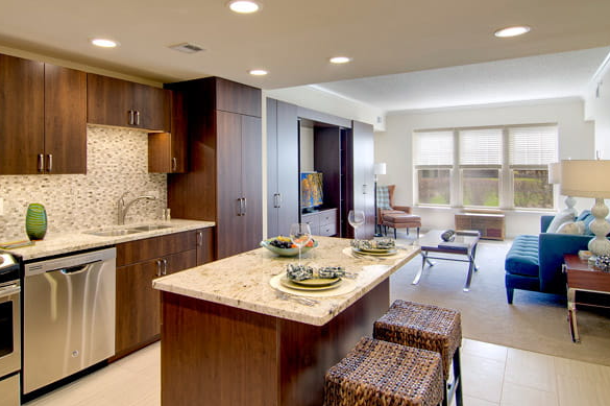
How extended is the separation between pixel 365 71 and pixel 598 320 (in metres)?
3.14

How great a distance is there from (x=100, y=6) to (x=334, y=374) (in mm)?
2191

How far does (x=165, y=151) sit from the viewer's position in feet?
12.3

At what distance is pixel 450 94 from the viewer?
6.86m

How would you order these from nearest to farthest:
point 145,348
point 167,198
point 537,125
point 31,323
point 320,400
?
point 320,400 → point 31,323 → point 145,348 → point 167,198 → point 537,125

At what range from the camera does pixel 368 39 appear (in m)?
2.68

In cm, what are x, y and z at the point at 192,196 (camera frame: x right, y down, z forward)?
(-113, -7, 389)

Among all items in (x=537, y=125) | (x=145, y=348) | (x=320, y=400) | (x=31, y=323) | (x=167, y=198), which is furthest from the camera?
(x=537, y=125)

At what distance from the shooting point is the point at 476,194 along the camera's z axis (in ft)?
27.6

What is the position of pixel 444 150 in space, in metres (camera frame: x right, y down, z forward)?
(3.00, -1.14, 8.61)

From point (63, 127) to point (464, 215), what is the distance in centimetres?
737

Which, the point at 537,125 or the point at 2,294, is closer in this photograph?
the point at 2,294

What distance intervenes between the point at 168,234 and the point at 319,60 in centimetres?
191

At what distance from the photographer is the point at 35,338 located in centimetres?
242

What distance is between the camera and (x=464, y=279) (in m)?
5.14

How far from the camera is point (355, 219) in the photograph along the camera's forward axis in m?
2.44

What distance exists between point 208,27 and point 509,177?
24.2 feet

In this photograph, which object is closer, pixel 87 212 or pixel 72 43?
pixel 72 43

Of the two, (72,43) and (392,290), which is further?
(392,290)

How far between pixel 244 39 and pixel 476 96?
5.71 meters

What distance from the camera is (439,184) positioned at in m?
8.69

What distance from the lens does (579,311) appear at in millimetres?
4059

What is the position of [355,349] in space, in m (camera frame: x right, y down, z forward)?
(0.23, 0.67, 1.87)
